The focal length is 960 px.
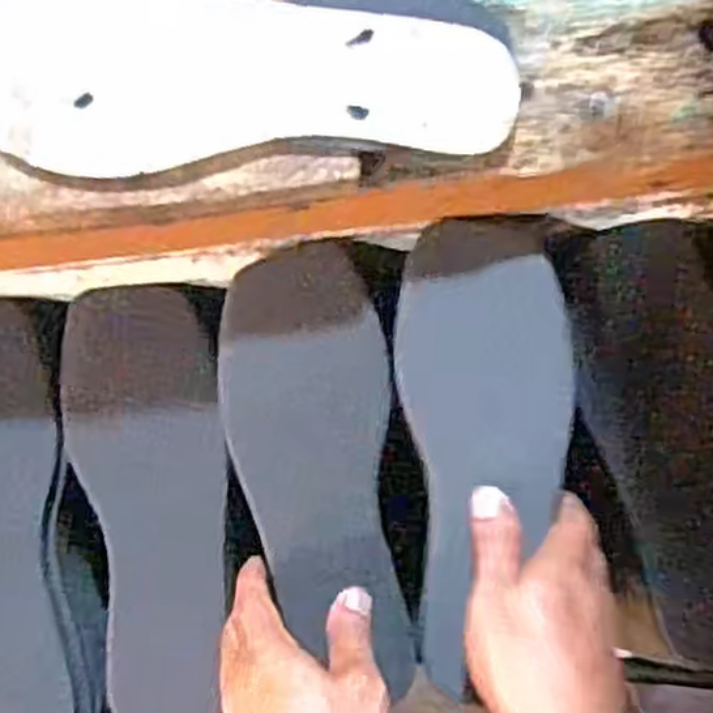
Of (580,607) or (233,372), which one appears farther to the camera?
(233,372)

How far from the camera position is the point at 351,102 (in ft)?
1.518

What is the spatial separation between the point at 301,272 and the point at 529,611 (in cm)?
21.5

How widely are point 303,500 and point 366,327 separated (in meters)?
0.099

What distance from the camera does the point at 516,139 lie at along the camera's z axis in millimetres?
482

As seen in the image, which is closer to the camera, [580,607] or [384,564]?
[580,607]

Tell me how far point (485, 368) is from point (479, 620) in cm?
13.6

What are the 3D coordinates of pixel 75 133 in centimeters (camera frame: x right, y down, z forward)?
(-13.5, -10.6, 46.0)

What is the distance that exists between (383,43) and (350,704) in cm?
31.2

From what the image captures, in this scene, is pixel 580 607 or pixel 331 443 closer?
pixel 580 607

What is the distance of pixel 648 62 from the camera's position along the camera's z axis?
19.47 inches

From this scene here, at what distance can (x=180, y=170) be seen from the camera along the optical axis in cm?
45.7

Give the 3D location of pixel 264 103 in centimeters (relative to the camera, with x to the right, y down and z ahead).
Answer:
(-4.4, -12.1, 46.3)

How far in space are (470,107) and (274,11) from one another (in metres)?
0.108

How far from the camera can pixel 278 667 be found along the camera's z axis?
431 millimetres

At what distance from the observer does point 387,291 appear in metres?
0.519

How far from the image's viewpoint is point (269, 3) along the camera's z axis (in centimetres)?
48.1

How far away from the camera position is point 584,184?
48.2 cm

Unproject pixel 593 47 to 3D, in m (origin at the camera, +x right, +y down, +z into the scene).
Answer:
(0.122, -0.159, 0.504)

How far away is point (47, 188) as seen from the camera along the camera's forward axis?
45.6 cm

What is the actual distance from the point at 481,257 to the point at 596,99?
97 mm
